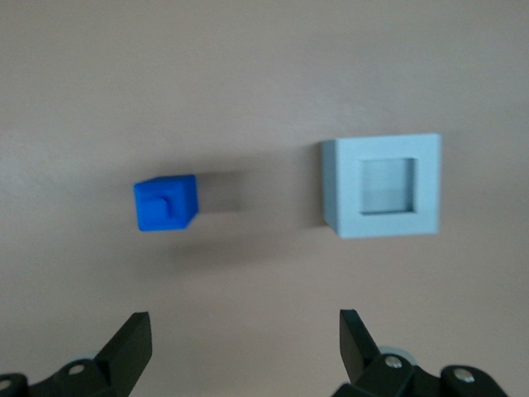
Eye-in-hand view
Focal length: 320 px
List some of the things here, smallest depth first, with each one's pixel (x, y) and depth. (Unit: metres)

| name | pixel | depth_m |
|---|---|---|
| blue block | [388, 185] | 0.289 |
| blue block | [170, 203] | 0.293 |

